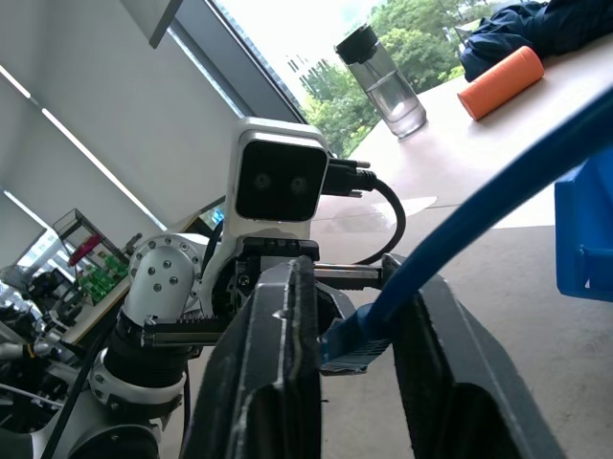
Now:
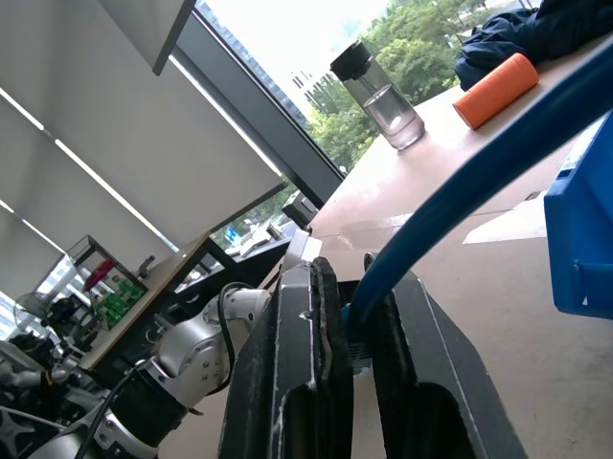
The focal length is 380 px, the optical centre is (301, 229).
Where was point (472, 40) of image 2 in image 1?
[480, 31]
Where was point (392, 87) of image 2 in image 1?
[396, 73]
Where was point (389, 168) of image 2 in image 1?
[389, 155]
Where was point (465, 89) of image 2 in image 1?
[469, 80]
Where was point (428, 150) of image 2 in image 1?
[429, 139]
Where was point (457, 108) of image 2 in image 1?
[461, 98]
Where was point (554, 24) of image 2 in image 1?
[563, 19]
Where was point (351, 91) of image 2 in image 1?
[356, 75]
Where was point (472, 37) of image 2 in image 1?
[480, 28]
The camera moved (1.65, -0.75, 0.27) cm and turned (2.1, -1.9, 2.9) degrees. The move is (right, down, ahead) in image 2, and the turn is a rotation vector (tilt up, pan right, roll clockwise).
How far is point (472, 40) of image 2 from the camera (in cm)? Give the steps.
In image 1: (480, 31)
Lens distortion: small
With the camera's turn undone = (480, 31) rotated by (-2.1, 1.9, -2.9) degrees = (482, 36)
Parallax in x = 482 - 472 = 10 px
Pixels from centre = 482 - 301 = 181 px
Depth = (focal length × move right - pixels from centre × move ahead) / parallax = (380 × 1.65 - 181 × 0.27) / 10 = (627 - 48.87) / 10 = 578.13 / 10 = 57.8 cm
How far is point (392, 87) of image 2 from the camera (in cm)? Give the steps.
In image 1: (396, 73)
Lens distortion: small
With the camera's turn undone = (396, 73) rotated by (-2.1, 1.9, -2.9) degrees = (400, 83)
Parallax in x = 400 - 392 = 8 px, too small to triangulate
Depth by eye ≈ 63.2 cm
